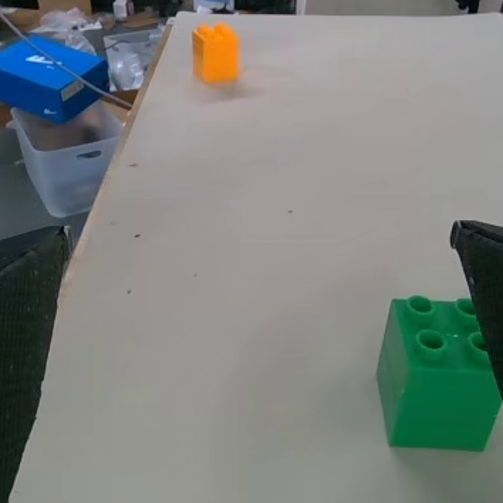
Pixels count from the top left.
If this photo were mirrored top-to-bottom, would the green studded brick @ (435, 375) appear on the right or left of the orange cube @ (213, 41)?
right
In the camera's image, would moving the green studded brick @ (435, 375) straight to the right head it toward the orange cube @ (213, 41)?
no
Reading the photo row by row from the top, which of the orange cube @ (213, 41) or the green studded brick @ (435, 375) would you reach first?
the orange cube
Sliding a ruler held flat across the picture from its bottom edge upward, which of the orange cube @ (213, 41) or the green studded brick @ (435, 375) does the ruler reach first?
the green studded brick
